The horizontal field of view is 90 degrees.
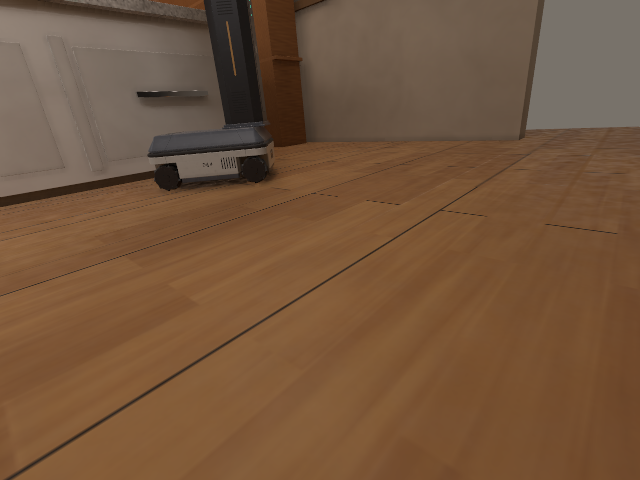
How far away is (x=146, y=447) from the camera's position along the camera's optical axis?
12.54 inches

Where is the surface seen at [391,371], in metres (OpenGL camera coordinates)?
(0.086, -0.158, -0.384)

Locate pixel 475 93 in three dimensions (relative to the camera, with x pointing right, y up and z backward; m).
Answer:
(1.155, 1.088, -2.382)

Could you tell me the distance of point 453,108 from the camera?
251.7 cm

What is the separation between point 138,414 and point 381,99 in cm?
302.5

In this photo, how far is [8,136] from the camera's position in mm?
1481

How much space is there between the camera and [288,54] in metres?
3.16

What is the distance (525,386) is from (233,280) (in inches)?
19.50

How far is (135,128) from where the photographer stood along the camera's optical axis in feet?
6.09

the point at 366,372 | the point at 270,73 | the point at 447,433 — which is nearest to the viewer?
the point at 447,433

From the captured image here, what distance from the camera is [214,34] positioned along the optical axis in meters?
1.43

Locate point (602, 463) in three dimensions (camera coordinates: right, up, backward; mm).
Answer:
(239, -189, -271)

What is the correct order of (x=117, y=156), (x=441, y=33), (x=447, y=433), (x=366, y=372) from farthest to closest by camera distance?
1. (x=441, y=33)
2. (x=117, y=156)
3. (x=366, y=372)
4. (x=447, y=433)

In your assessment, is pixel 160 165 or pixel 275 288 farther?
pixel 160 165

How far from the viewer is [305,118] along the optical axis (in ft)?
11.71

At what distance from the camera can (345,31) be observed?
2915 mm

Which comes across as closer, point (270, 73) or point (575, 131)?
point (575, 131)

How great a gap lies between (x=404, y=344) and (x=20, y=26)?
2.10 meters

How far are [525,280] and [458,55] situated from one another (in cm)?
242.1

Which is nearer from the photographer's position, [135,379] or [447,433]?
[447,433]

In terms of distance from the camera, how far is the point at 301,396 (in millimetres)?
361

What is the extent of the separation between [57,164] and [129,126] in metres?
0.41

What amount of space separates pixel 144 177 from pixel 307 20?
2322mm
